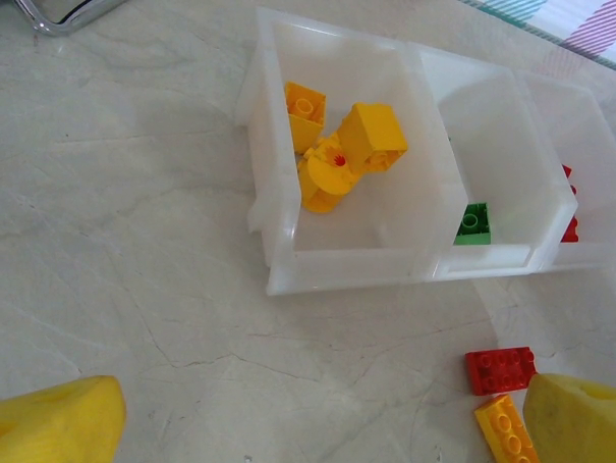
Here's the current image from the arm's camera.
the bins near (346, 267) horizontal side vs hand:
right
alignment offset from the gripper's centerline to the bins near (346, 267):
right: 17 millimetres / down: 53 millimetres
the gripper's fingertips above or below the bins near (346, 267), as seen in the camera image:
below
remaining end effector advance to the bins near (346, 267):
157 millimetres
